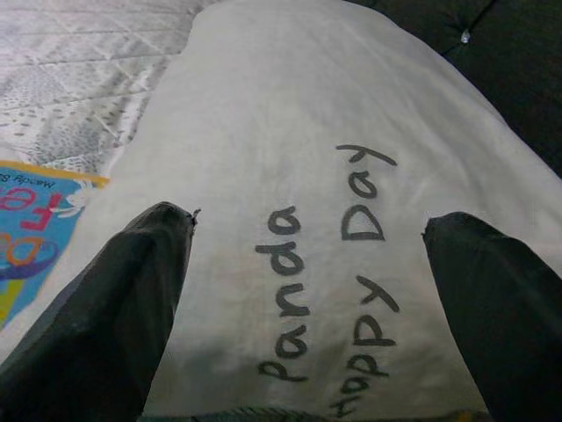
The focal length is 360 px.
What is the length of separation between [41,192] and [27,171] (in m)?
0.032

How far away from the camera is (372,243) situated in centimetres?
16.7

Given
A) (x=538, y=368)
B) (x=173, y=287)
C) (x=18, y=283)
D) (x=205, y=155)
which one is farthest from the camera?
(x=18, y=283)

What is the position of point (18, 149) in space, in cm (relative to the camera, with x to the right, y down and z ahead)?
(-25.9, -5.8, 35.2)

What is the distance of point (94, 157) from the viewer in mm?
371

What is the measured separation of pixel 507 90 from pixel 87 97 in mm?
483

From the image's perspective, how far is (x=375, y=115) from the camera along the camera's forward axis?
0.702ft

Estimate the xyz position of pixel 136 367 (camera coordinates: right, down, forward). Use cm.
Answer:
(-2.7, 3.0, 6.7)

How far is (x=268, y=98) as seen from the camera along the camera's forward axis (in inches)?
8.69

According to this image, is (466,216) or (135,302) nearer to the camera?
(135,302)

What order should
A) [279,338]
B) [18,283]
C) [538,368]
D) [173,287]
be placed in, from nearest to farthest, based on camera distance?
1. [538,368]
2. [173,287]
3. [279,338]
4. [18,283]

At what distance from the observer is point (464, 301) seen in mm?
83

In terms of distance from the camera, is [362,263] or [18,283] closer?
[362,263]

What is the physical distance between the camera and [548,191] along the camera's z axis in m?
0.211

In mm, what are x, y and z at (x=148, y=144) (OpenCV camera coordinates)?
(-82, -39, 219)

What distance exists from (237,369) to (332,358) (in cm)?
4.3

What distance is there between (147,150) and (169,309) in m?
0.154

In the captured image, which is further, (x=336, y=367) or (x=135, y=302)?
(x=336, y=367)

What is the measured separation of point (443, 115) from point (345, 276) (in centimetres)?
13.9

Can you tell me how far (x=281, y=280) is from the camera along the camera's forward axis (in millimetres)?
160

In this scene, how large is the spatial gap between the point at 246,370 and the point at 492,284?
0.122m

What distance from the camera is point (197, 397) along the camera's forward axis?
173 millimetres

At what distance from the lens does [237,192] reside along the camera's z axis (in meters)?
0.174
